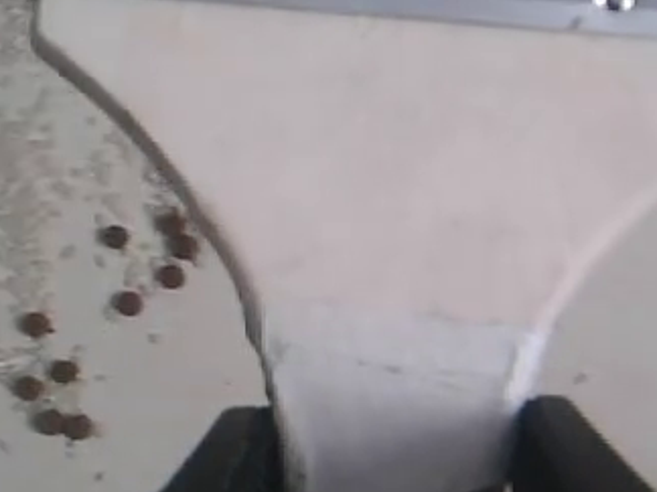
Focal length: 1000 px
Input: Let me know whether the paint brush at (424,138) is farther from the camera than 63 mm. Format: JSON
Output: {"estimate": true}
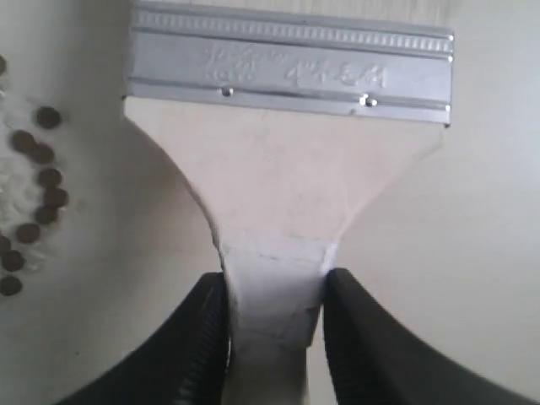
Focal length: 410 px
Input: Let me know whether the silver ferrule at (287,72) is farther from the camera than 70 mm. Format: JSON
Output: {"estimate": true}
